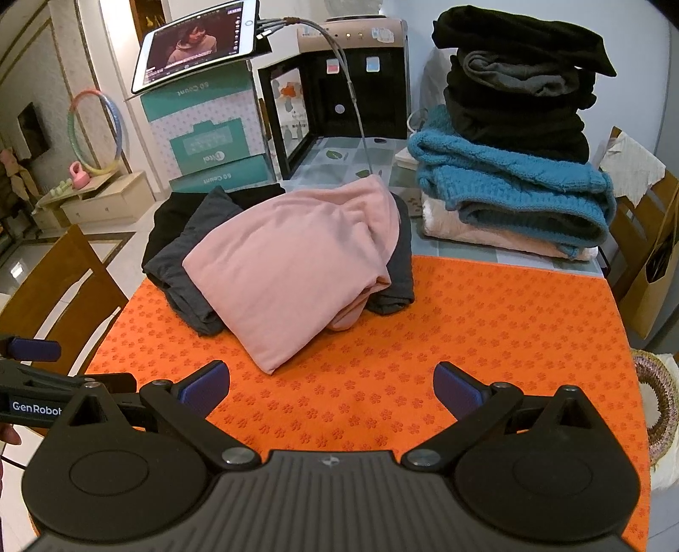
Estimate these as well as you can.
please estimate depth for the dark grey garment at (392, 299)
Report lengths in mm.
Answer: I'd say 373 mm.
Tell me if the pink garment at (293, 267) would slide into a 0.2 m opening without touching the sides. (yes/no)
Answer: No
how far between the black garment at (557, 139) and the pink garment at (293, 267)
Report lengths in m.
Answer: My estimate is 0.411 m.
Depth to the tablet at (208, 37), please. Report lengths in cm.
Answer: I'd say 31.5 cm.
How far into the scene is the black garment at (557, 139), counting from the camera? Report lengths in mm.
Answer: Around 328 mm.
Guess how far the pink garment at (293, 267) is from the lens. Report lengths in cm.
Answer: Roughly 33.8 cm from the viewpoint.
